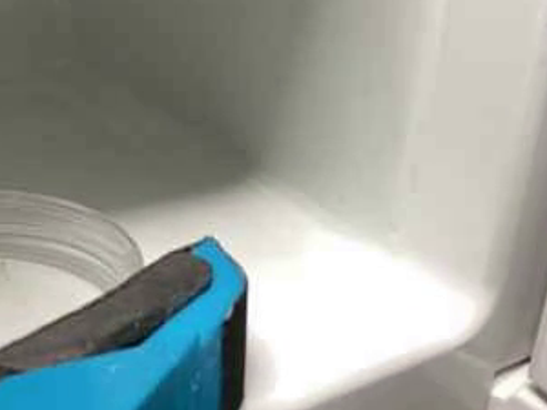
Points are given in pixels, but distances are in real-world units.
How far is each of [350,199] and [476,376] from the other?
6.0 cm

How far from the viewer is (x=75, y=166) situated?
28.5 cm

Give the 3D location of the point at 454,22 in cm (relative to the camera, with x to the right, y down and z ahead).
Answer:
(4.3, -4.4, 20.3)

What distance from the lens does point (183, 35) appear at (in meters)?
0.306

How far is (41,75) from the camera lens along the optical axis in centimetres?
36.7

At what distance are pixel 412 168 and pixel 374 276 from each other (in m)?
0.032

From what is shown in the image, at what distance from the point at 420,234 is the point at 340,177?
33 millimetres

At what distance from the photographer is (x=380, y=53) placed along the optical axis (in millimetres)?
225

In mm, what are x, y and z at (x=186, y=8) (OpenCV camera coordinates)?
(-32, -73, 301)

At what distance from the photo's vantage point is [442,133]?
0.215 m

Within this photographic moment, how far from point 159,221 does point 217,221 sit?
0.018 m

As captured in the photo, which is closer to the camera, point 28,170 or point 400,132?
point 400,132

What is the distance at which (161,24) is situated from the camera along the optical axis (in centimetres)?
31.8

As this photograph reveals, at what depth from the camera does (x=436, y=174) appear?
220 mm

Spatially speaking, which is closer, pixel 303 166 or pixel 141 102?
pixel 303 166

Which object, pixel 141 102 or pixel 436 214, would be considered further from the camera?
pixel 141 102

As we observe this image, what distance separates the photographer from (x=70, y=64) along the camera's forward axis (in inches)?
14.96

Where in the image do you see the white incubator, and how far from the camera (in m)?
[332,86], 0.244 m
